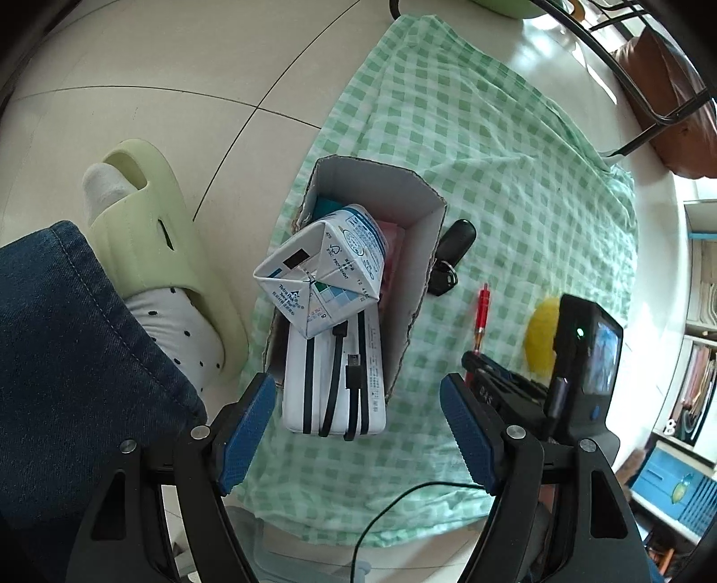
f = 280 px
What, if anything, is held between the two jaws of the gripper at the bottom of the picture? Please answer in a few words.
Nothing
Which has the larger distance to the camera, point (454, 385) or point (124, 263)? Tell me briefly.
Point (124, 263) is the farther one.
How far does point (361, 306) lie from the point of view of this shot? Tell me briefly.
The depth is 0.132 meters.
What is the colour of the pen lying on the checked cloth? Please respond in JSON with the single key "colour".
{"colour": "red"}
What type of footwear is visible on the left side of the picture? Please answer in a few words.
A slide sandal
Estimate the camera's range to the box at pixel (421, 251). Tell me briefly.
0.198 meters or so.
